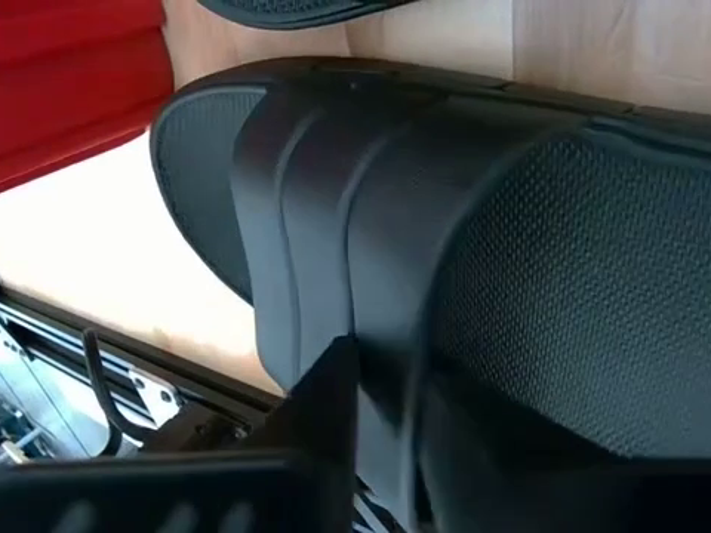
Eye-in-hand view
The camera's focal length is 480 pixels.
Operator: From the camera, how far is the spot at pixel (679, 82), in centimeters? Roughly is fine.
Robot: 11 centimeters
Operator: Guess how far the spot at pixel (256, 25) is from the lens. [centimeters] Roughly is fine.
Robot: 13 centimeters
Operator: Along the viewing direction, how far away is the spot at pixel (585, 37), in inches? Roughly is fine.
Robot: 4 inches
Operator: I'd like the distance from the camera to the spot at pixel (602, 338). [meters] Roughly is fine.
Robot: 0.11 meters
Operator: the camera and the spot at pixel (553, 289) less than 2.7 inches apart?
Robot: No
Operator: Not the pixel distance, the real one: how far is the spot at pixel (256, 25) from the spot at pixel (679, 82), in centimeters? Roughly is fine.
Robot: 10 centimeters
